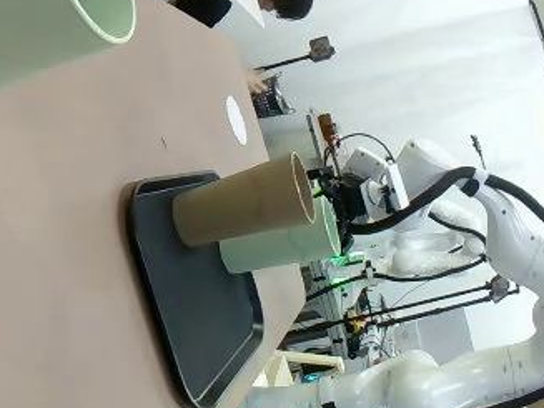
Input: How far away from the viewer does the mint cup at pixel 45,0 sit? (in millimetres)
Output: It's about 254mm away.
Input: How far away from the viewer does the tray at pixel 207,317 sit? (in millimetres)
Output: It's about 736mm away.
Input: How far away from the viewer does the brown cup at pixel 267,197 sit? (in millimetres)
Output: It's about 669mm away.
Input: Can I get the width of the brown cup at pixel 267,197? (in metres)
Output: About 0.071m across.
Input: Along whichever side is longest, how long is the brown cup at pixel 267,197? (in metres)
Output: Approximately 0.163m.
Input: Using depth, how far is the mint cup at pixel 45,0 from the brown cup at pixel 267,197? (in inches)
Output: Approximately 17.0in.
